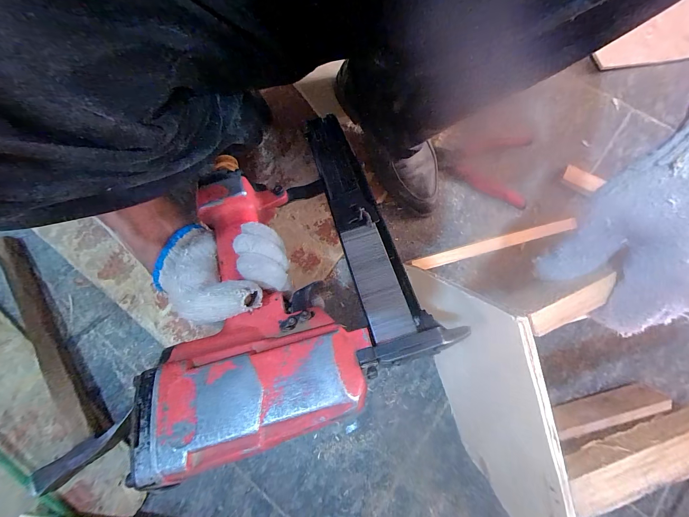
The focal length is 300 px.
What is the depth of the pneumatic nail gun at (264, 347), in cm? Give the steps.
Endpoints: (33, 488), (399, 256)
Real span: about 39.5 cm
Apparent span = sqrt((399 - 33)^2 + (488 - 256)^2) = 433 px
Depth = focal length * real span / apparent span = 300 * 39.5 / 433 = 27.4 cm
